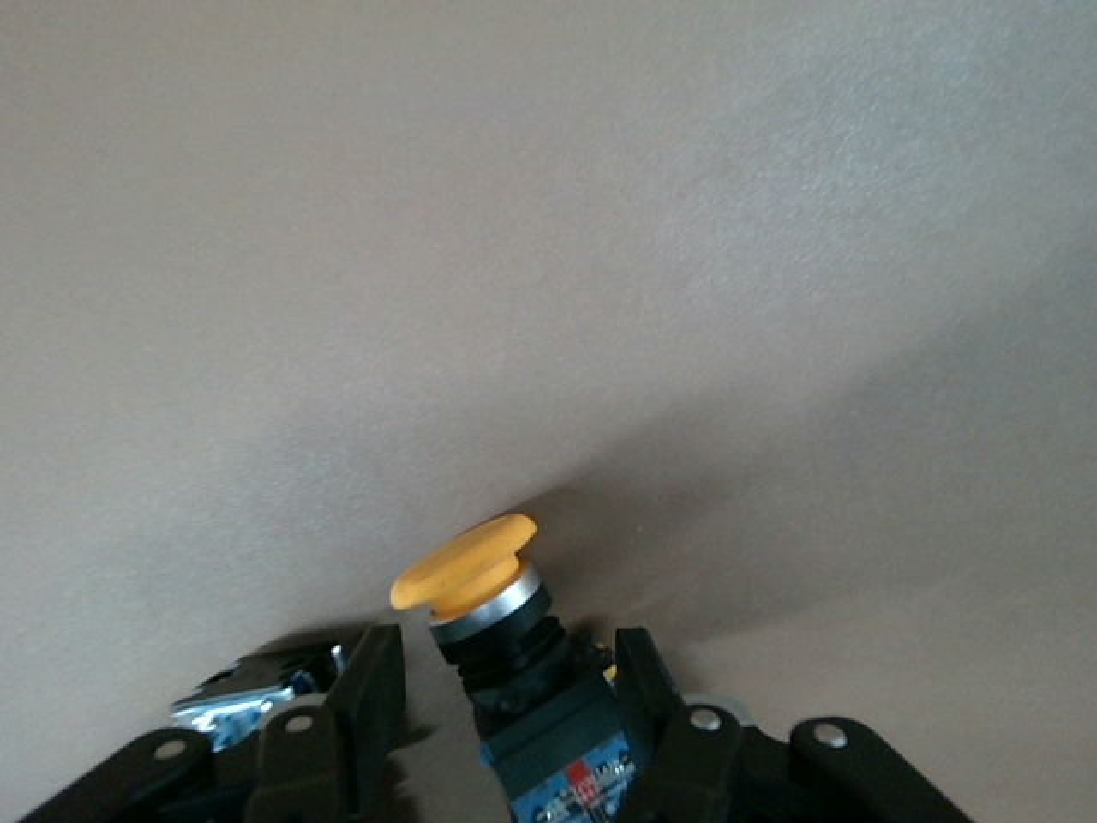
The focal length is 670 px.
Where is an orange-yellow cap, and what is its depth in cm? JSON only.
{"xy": [473, 566], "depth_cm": 15.6}
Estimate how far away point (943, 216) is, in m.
0.157
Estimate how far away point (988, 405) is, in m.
0.160
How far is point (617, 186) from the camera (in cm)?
16.6
